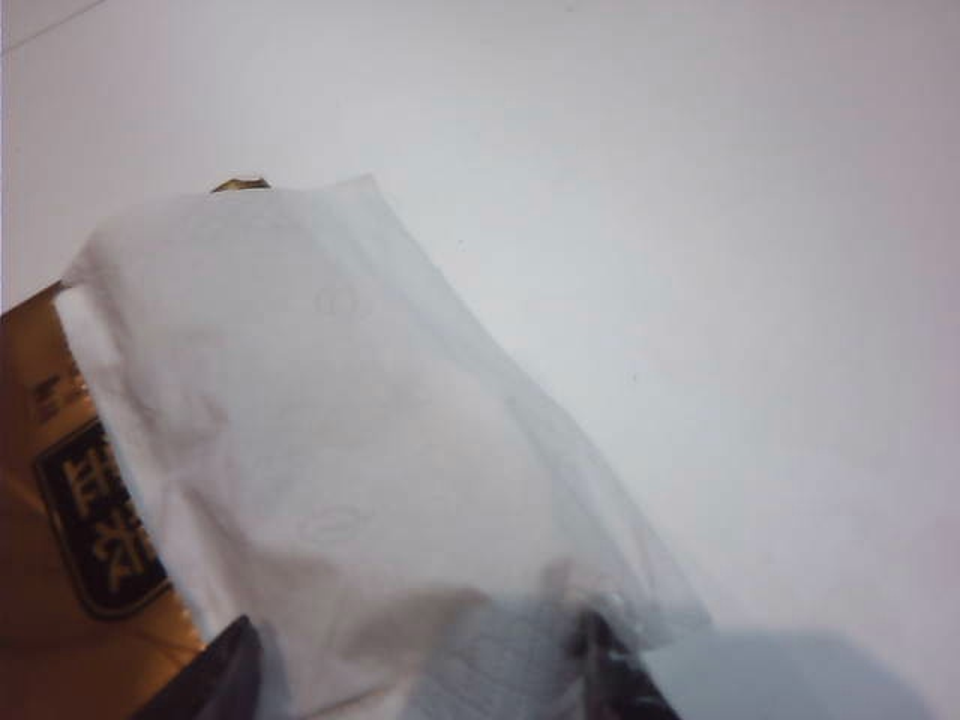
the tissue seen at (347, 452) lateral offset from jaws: 0.015 m left
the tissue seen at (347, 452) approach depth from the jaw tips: 0.027 m
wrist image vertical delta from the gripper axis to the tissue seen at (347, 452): 0.008 m up
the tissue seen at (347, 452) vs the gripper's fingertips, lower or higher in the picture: higher
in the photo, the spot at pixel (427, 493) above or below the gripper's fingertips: above
